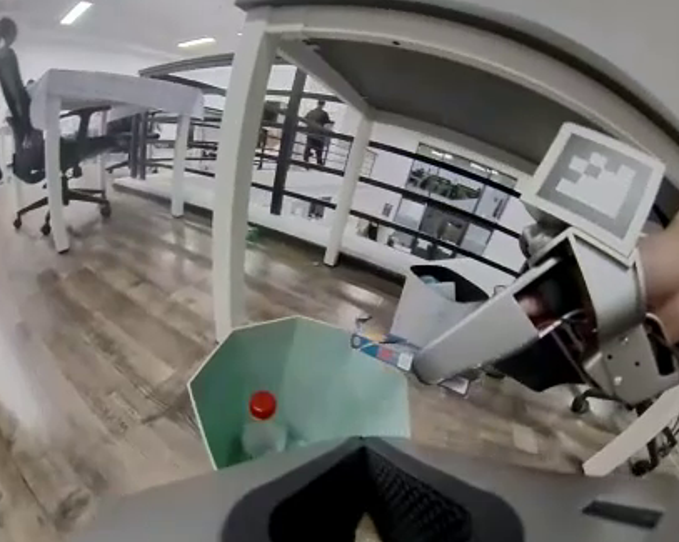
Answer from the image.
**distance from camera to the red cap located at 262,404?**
about 253 millimetres

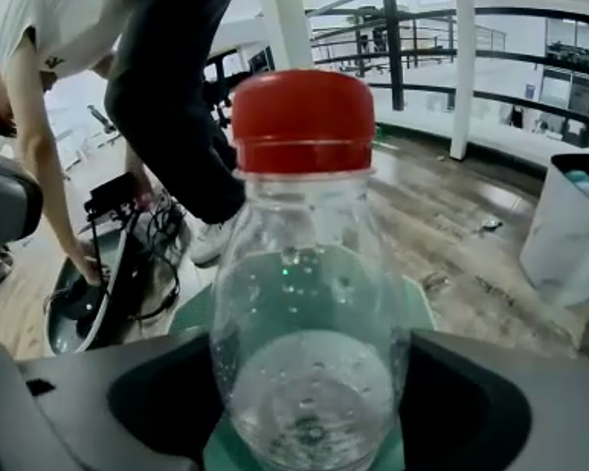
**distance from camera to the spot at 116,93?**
about 350 millimetres

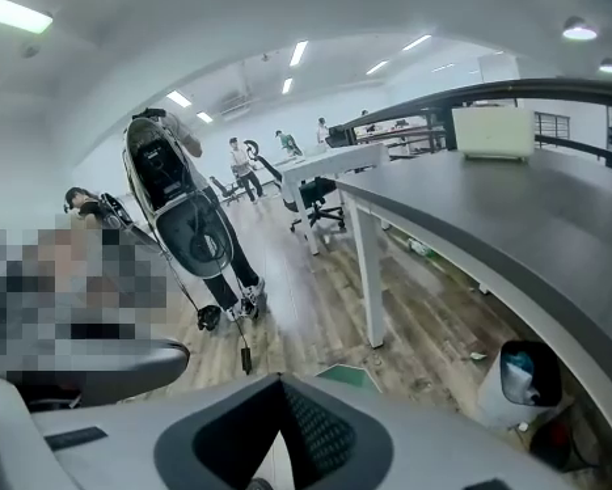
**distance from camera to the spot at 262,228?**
about 2669 millimetres

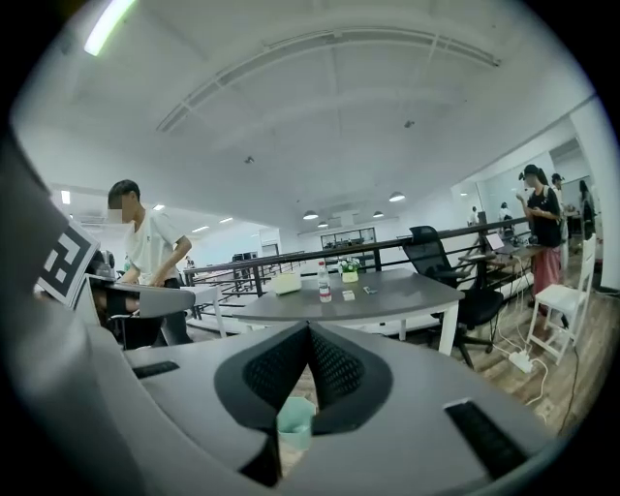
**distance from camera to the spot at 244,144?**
about 2410 millimetres

